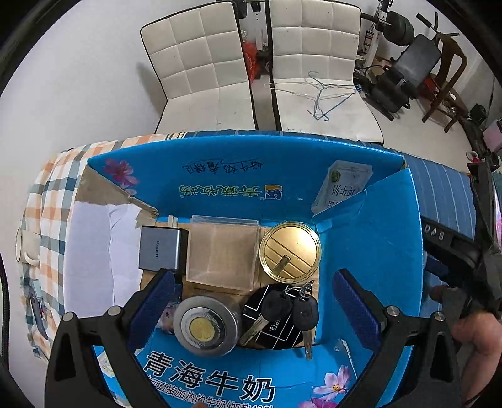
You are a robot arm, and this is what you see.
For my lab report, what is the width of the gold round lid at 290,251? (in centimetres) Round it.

Looks like 6 cm.

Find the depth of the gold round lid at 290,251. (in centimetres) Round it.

It's roughly 18 cm from the lens.

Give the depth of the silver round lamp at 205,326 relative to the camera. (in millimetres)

The silver round lamp at 205,326 sits about 153 mm away.

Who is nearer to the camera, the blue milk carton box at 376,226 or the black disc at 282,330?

The blue milk carton box is closer to the camera.

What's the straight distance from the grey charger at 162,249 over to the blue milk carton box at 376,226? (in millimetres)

They're about 221 mm apart.

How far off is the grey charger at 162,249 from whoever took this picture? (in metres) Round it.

Maybe 0.20 m.

